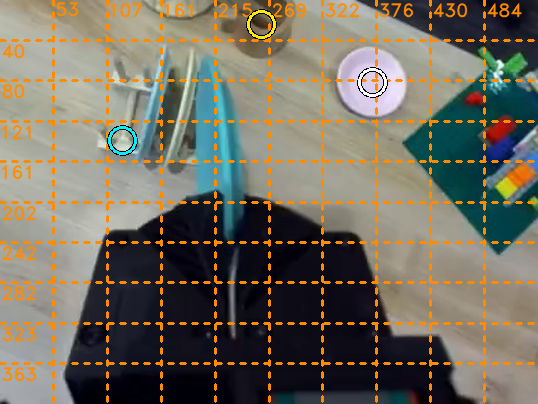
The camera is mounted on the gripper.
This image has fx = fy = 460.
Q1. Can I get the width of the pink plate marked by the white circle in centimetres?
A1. 7.7 centimetres

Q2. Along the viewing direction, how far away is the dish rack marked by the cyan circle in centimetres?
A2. 47.1 centimetres

